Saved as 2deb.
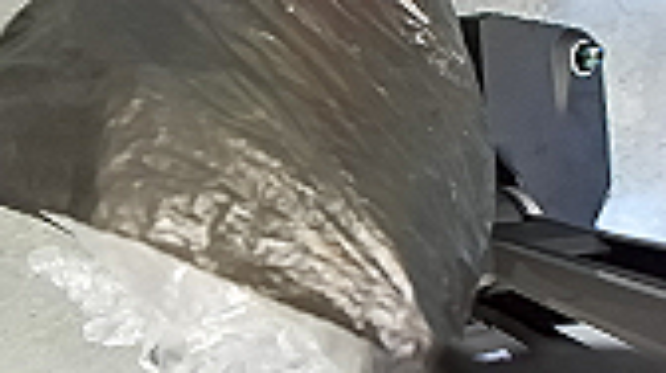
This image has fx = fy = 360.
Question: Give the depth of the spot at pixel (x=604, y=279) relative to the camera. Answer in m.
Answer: 0.212 metres

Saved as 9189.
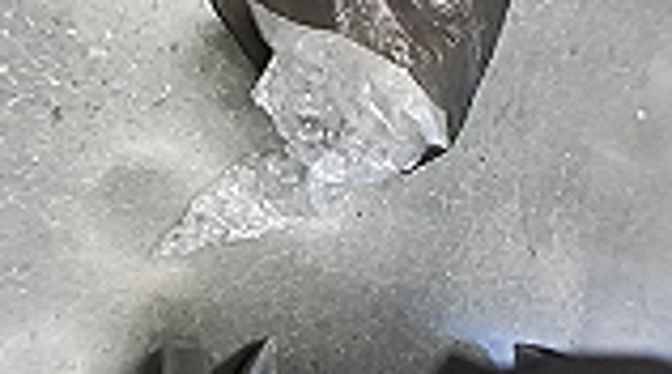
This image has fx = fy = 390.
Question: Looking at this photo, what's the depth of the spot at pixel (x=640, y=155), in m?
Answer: 0.909 metres

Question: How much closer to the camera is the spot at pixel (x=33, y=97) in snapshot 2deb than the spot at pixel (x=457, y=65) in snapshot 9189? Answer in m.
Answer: 0.225 metres

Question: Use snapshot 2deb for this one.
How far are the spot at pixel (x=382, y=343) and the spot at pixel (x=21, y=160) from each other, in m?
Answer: 0.154 metres

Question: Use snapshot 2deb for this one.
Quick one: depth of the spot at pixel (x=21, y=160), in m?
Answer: 0.140 metres

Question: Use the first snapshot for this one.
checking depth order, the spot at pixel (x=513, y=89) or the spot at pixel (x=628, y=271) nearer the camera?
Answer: the spot at pixel (x=628, y=271)

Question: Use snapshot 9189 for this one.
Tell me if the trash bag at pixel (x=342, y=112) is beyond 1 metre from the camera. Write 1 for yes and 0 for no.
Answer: 0

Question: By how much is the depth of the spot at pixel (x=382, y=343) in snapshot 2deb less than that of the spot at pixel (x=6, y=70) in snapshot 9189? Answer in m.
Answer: 0.234 metres

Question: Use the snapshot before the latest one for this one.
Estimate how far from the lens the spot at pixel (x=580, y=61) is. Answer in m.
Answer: 0.534 metres

